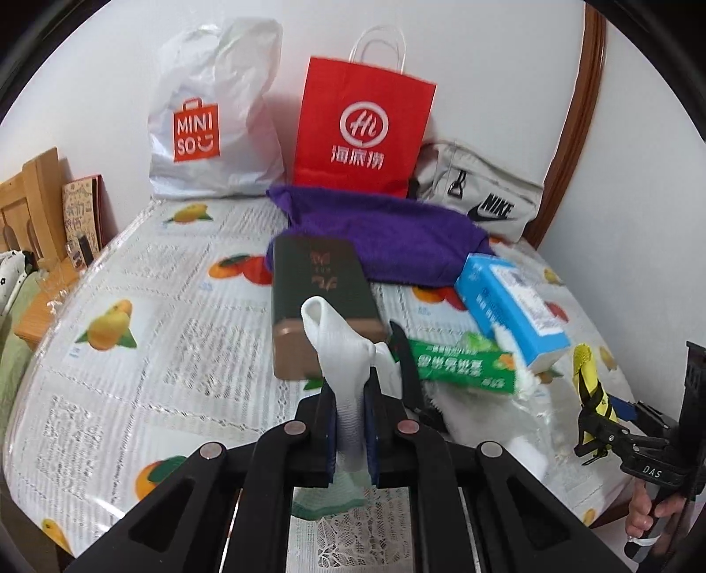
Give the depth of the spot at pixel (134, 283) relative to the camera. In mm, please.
236 mm

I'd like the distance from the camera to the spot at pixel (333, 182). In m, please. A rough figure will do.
0.47 m

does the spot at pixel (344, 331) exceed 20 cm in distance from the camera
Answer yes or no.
no

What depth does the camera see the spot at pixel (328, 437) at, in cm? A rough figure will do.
7 cm

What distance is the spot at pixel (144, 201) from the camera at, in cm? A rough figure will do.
51 cm

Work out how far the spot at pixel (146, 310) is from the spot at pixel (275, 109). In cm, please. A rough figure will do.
48 cm

